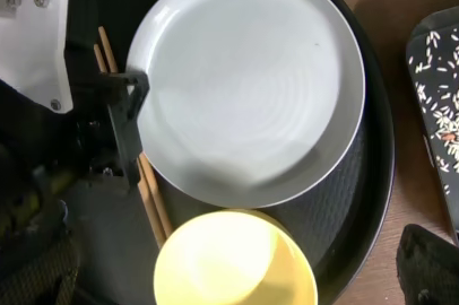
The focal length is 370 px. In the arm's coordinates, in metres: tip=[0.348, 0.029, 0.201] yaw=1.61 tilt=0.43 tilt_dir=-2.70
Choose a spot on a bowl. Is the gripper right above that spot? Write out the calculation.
Bowl: at (232, 264)
Spot straight below the gripper: (281, 142)
Gap right in the image ≈ -0.039 m
Gap up in the image ≈ -0.103 m
Image right, in the arm's axes = (cos(yaw), sin(yaw)) = (cos(1.61), sin(1.61)) = (-0.039, 0.999)
Image up, in the arm's axes = (-sin(yaw), cos(yaw)) = (-0.999, -0.039)
Move = gap right × image right + gap up × image up = -0.039 × (-0.039, 0.999) + (-0.103) × (-0.999, -0.039) = (0.104, -0.035) m
Target = tip + move = (0.348, 0.029) + (0.104, -0.035) = (0.452, -0.006) m
Length of the move = √(0.104² + (-0.035)²) = 0.110 m
Lined up (within 0.02 m)? 0.110 ≥ 0.02, so no
